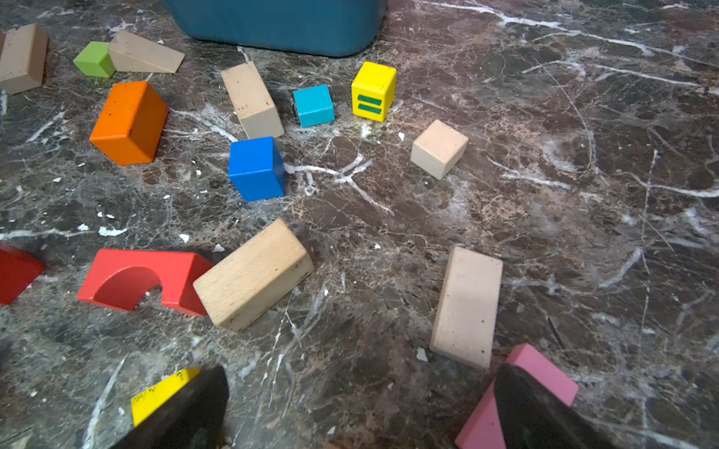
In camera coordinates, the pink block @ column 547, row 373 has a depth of 14.2 cm.
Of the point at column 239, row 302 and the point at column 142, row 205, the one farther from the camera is the point at column 142, row 205.
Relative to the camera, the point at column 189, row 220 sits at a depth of 20.4 cm.
